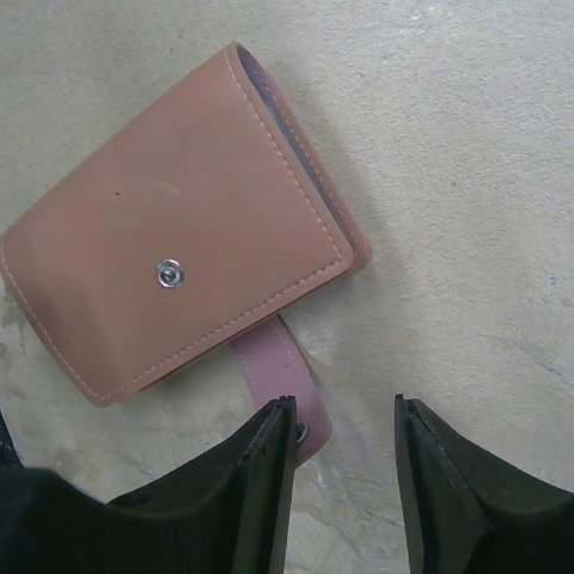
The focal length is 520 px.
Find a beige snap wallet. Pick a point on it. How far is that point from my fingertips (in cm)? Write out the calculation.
Where the fingertips would meet: at (344, 421), depth: about 14.6 cm
Beige snap wallet: at (193, 230), depth: about 15.4 cm
Forward = object depth - fingertip depth = 15.4 - 14.6 = 0.8 cm
Right of the fingertips: about -4.5 cm
Down from the fingertips: about -5.5 cm
Distance = sqrt(forward^2 + right^2 + down^2) = sqrt(0.8^2 + (-4.5)^2 + (-5.5)^2) = 7.2 cm
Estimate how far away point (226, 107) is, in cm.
14.3
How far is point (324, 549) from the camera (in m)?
0.195
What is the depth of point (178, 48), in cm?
17.0
